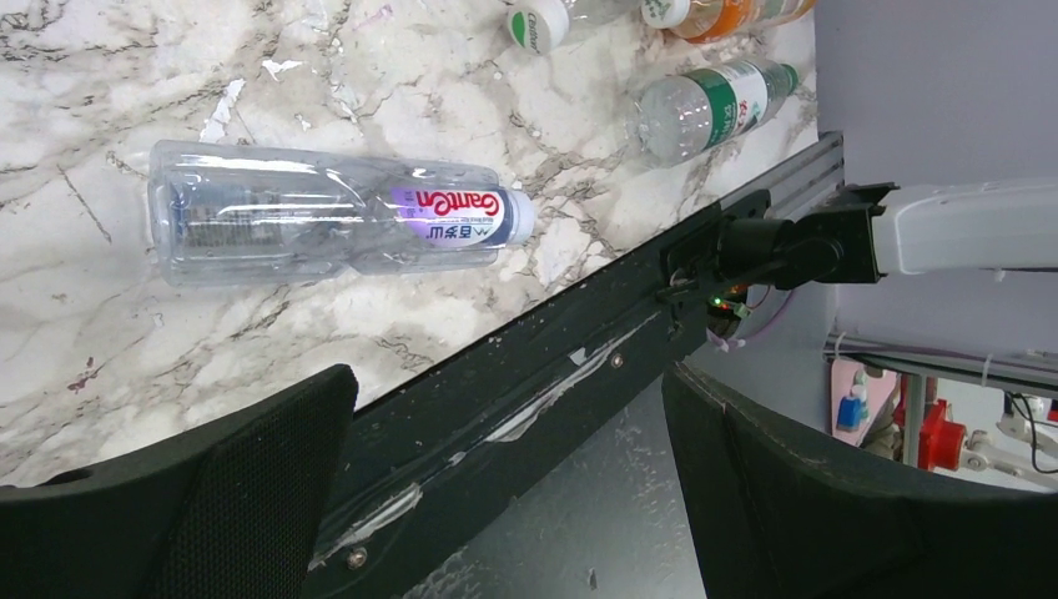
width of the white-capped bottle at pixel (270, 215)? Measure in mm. Roughly 48 millimeters.
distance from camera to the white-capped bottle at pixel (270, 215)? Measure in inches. Depth: 8.3 inches.
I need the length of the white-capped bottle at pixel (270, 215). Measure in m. My estimate is 0.179 meters.
